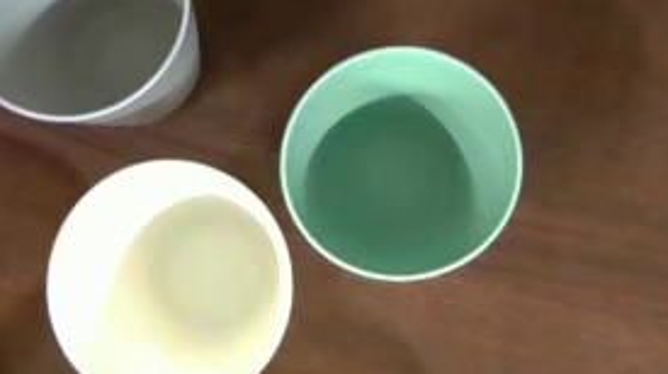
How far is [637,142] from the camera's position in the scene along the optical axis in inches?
13.28

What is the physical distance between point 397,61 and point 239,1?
111mm

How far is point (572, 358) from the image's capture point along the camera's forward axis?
332 mm

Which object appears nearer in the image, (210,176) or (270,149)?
(210,176)

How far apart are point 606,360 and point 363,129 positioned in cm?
14.1

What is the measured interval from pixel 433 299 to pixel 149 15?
0.172 meters

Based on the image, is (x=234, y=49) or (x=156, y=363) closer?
(x=156, y=363)

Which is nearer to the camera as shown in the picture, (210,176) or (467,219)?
(210,176)

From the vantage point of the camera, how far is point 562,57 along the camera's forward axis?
34.1 centimetres

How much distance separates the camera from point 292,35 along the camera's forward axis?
0.344 meters

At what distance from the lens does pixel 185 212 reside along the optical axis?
32.7 cm

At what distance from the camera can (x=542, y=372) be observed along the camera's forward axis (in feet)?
1.088

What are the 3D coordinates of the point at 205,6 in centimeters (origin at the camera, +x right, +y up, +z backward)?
(-5.6, 8.0, -34.6)

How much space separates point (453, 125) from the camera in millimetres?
313

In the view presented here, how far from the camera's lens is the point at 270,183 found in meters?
0.340

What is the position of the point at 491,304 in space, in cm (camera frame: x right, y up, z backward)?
(6.7, -4.9, -33.4)

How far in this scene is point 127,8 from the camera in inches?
13.52

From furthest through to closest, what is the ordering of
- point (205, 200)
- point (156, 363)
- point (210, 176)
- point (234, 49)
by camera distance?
1. point (234, 49)
2. point (205, 200)
3. point (156, 363)
4. point (210, 176)

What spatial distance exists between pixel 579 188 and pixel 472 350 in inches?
3.27

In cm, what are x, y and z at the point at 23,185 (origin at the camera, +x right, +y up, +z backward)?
(-13.0, 0.1, -34.2)

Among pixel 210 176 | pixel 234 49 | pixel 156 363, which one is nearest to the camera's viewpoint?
pixel 210 176

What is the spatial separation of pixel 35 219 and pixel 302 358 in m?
0.126

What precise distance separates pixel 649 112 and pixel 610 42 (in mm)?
36
